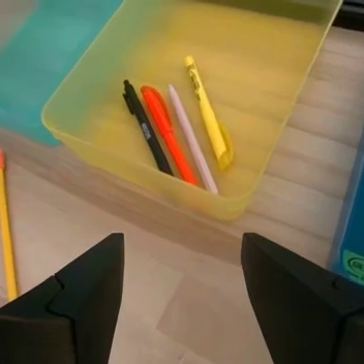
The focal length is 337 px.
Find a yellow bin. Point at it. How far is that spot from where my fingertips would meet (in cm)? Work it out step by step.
Where the fingertips would meet: at (191, 244), depth ≈ 10.9 cm
Yellow bin: at (138, 62), depth ≈ 36.9 cm
Forward = object depth - fingertip depth = 36.9 - 10.9 = 26.0 cm
Right of the fingertips ≈ -3.3 cm
Down from the fingertips ≈ -15.6 cm
Straight-line distance = sqrt(forward^2 + right^2 + down^2) = sqrt(26.0^2 + (-3.3)^2 + (-15.6)^2) = 30.5 cm
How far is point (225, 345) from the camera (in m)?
0.243
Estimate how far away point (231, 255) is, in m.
0.269
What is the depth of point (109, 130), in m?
0.344
